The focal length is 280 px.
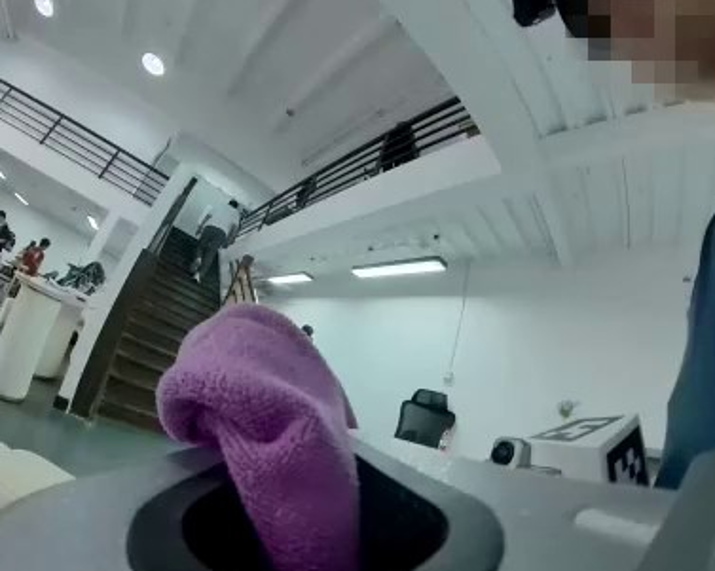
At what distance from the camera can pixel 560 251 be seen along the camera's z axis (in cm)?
220.2

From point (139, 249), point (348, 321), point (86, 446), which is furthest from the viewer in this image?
point (348, 321)

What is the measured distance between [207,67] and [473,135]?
6012mm

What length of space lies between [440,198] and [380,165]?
114.2 cm

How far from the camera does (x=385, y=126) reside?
5.801m

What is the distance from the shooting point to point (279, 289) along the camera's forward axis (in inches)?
230.56

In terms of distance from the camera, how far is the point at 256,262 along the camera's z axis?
5123 millimetres

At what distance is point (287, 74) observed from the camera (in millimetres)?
5112

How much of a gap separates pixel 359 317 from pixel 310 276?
997 mm

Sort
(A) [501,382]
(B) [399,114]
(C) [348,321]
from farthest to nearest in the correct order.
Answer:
(B) [399,114]
(C) [348,321]
(A) [501,382]

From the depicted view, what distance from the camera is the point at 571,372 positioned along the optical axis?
195.6 centimetres

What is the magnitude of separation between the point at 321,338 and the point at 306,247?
4.547ft

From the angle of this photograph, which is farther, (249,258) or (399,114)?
(399,114)

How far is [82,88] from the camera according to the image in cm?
372.4

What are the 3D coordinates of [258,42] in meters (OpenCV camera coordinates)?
(-1.760, -4.808, 4.417)

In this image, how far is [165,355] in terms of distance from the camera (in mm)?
2458

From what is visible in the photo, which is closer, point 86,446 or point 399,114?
point 86,446

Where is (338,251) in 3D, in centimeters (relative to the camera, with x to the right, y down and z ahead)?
(-25.1, -46.3, 383.6)

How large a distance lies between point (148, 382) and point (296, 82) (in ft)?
20.205

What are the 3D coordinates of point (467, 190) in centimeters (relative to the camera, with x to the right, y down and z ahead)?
(79.9, -67.7, 198.6)

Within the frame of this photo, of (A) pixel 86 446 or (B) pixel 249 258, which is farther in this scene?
(B) pixel 249 258

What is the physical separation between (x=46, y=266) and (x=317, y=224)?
6.879m

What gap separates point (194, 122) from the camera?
17.812ft
